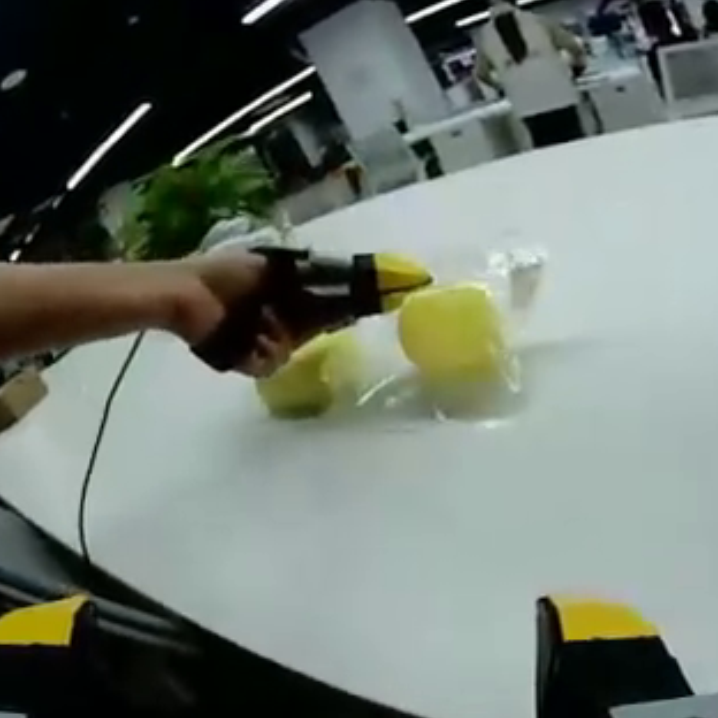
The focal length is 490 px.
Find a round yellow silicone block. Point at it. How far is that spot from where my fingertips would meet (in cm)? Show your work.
Where the fingertips would meet: at (356, 591), depth: about 12.8 cm
Round yellow silicone block: at (323, 371), depth: about 41.8 cm
Forward = object depth - fingertip depth = 41.8 - 12.8 = 29.0 cm
Right of the fingertips: about -0.5 cm
Down from the fingertips: about -7.4 cm
Distance = sqrt(forward^2 + right^2 + down^2) = sqrt(29.0^2 + (-0.5)^2 + (-7.4)^2) = 29.9 cm
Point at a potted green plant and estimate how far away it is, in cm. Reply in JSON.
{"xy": [222, 182], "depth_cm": 95.3}
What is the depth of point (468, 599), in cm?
20.7
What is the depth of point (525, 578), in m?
0.20
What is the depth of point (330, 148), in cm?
521.2
